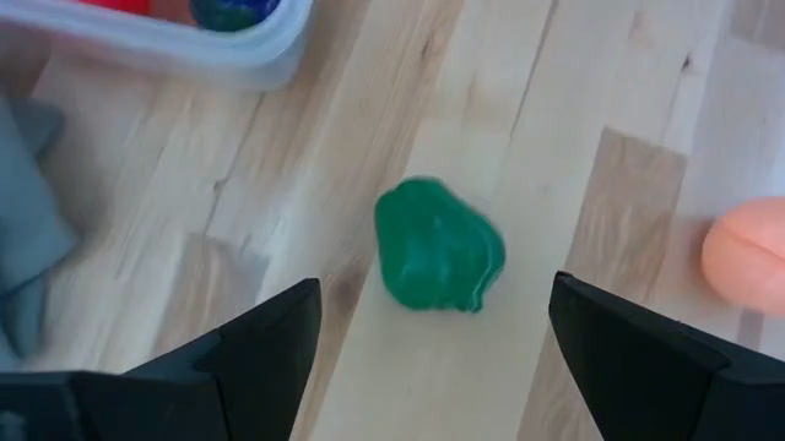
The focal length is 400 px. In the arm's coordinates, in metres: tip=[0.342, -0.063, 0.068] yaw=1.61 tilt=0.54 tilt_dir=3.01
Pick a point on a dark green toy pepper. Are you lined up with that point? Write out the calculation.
Dark green toy pepper: pixel (439, 243)
Going straight down, the gripper lands at: (413, 295)
Gap right in the picture ≈ 0.010 m
Gap up in the picture ≈ 0.019 m
Picture right, in the arm's axes = (cos(yaw), sin(yaw)) = (cos(1.61), sin(1.61)) = (-0.039, 0.999)
Picture up, in the arm's axes = (-sin(yaw), cos(yaw)) = (-0.999, -0.039)
Move = gap right · picture right + gap up · picture up = 0.010 · (-0.039, 0.999) + 0.019 · (-0.999, -0.039) = (-0.019, 0.009) m
New position = tip + move = (0.342, -0.063) + (-0.019, 0.009) = (0.323, -0.054) m
Distance to move = √((-0.019)² + 0.009²) = 0.021 m
Lined up (within 0.02 m)? 0.021 ≥ 0.02, so no
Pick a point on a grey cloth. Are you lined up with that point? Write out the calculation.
Grey cloth: pixel (37, 237)
Going straight down, the gripper lands at: (413, 295)
Gap right in the picture ≈ -0.147 m
Gap up in the picture ≈ 0.023 m
Picture right, in the arm's axes = (cos(yaw), sin(yaw)) = (cos(1.61), sin(1.61)) = (-0.039, 0.999)
Picture up, in the arm's axes = (-sin(yaw), cos(yaw)) = (-0.999, -0.039)
Move = gap right · picture right + gap up · picture up = -0.147 · (-0.039, 0.999) + 0.023 · (-0.999, -0.039) = (-0.017, -0.148) m
New position = tip + move = (0.342, -0.063) + (-0.017, -0.148) = (0.325, -0.211) m
Distance to move = √((-0.017)² + (-0.148)²) = 0.149 m
Lined up (within 0.02 m)? 0.149 ≥ 0.02, so no
